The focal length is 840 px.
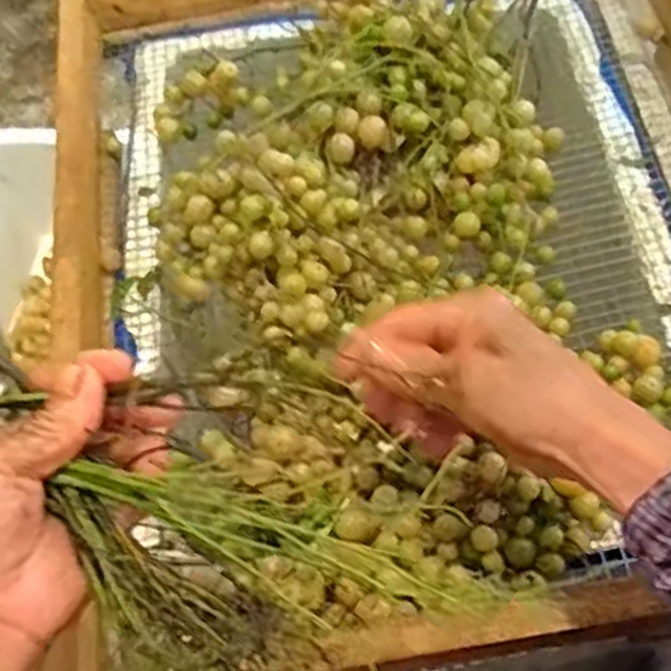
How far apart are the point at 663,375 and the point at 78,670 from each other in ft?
1.202

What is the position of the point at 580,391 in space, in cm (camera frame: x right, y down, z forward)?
(10.3, 2.4, 34.6)

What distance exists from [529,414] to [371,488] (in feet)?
0.449

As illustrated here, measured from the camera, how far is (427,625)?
1.301ft

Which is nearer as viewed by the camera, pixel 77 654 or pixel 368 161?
pixel 77 654

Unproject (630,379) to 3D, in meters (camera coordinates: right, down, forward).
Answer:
(0.178, 0.028, 0.499)

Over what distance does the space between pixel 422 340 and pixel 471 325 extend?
23 millimetres

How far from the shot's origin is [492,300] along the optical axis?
37.2cm

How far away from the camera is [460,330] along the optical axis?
1.195ft

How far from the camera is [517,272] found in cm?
55.3

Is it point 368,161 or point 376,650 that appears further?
point 368,161

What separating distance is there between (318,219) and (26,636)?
1.032 ft

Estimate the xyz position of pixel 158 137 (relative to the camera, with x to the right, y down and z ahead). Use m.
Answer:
(-0.134, -0.146, 0.682)

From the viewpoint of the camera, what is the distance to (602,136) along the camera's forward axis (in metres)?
0.637

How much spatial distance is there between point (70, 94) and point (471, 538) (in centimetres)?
45.6

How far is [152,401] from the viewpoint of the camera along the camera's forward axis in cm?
31.5

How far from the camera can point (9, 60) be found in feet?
4.866

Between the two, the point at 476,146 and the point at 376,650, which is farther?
the point at 476,146

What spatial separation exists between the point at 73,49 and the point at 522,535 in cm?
51.5

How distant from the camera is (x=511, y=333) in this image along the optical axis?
1.182 feet

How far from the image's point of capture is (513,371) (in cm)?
35.1
